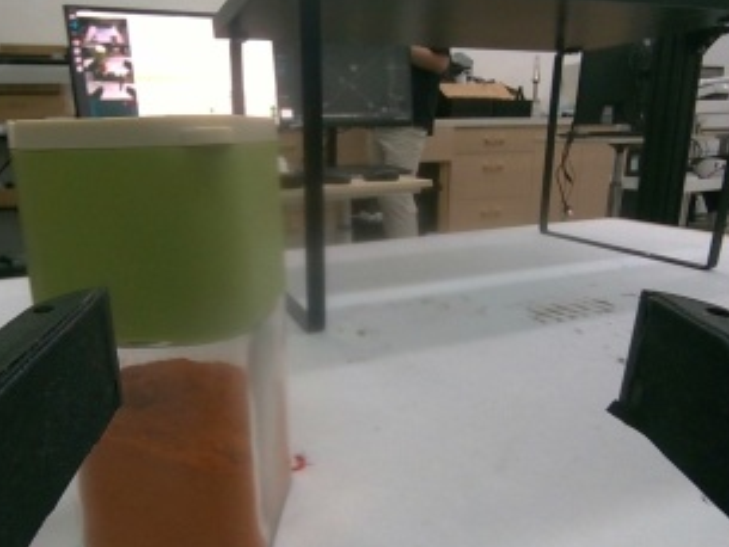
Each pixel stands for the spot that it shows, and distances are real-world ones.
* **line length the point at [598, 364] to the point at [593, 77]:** 197.9 cm
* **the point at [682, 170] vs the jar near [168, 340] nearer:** the jar near [168, 340]
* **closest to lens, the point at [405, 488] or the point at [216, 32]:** the point at [405, 488]
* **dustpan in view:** no
